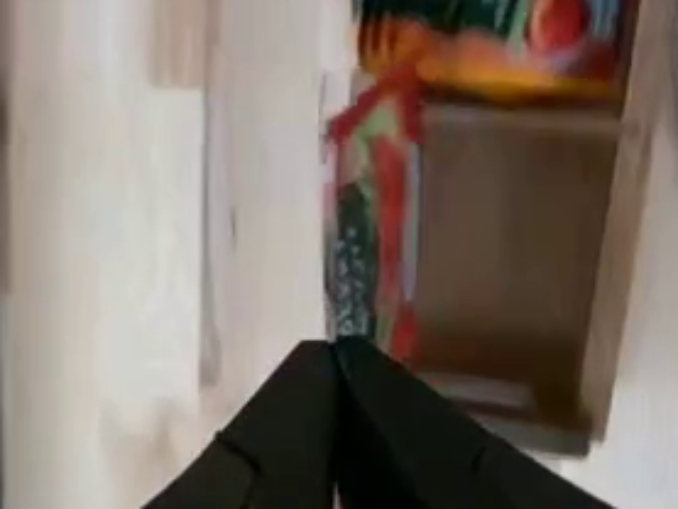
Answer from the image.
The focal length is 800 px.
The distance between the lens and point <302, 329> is 0.291 meters.
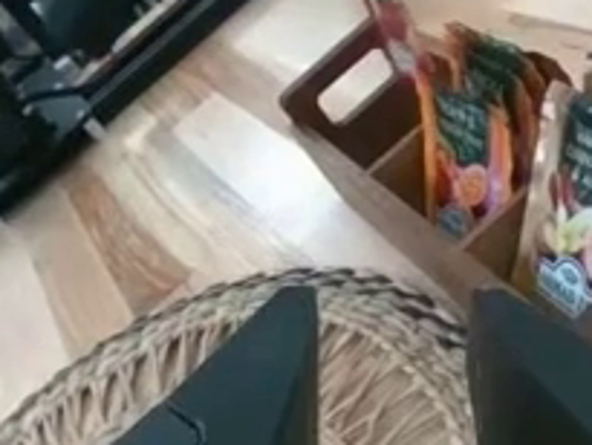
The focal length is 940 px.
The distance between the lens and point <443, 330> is 0.357 meters.
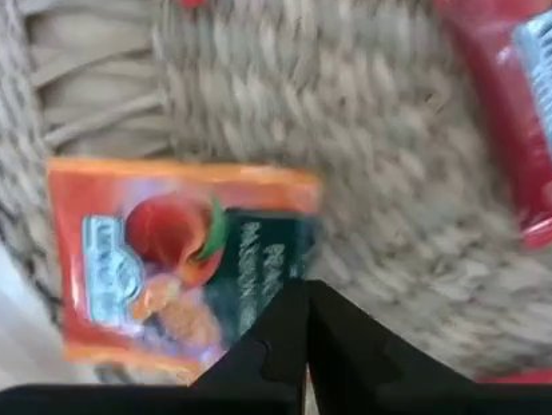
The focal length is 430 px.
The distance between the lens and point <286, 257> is 0.109 meters.
